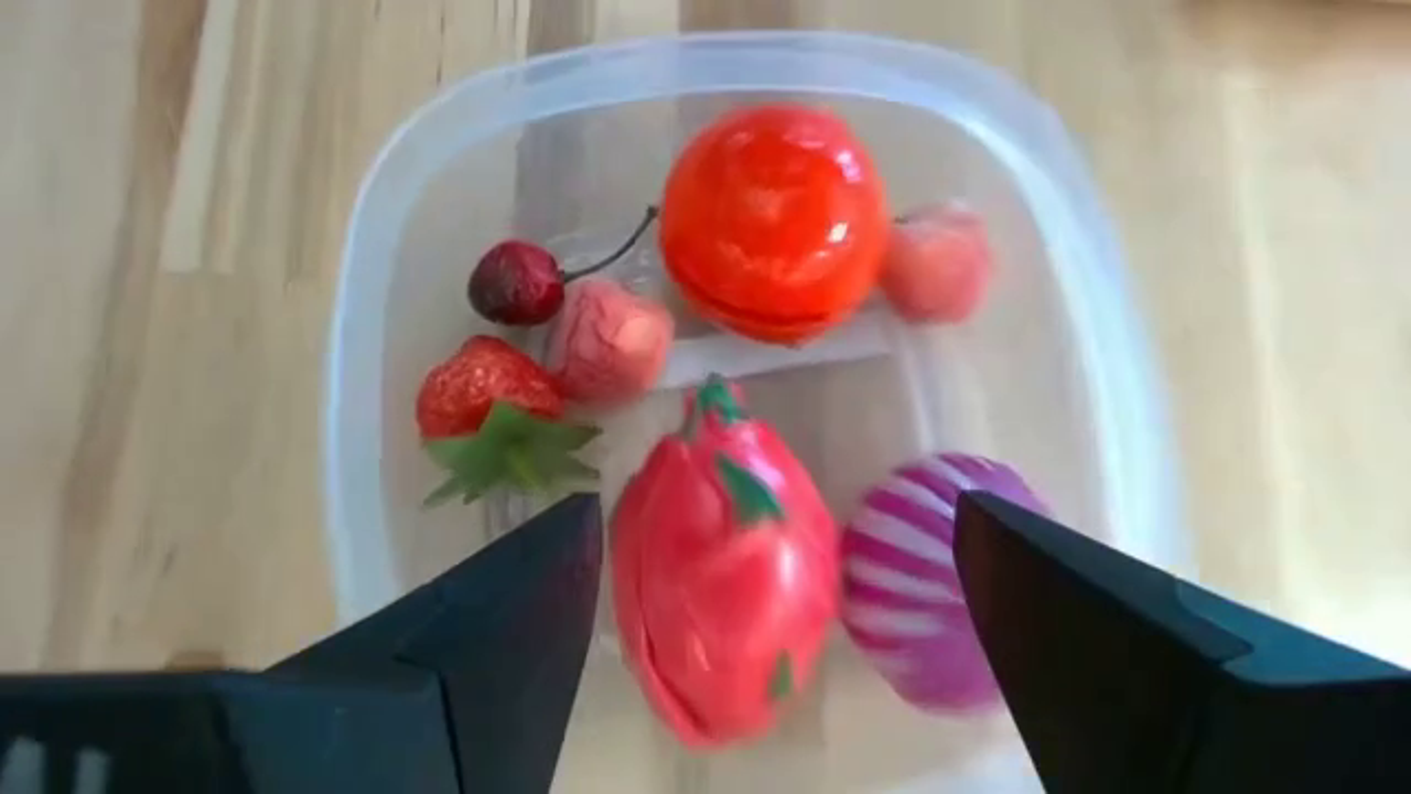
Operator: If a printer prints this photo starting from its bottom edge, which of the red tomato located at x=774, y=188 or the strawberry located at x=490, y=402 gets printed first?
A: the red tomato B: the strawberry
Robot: B
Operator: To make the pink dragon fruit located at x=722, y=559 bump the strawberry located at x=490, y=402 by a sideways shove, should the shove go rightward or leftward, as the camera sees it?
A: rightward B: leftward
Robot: B
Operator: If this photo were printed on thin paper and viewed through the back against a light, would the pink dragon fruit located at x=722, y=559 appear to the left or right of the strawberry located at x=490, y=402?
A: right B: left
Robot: B
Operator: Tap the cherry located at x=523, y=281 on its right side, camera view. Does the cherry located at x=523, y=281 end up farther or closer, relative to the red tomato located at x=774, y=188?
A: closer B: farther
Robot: B
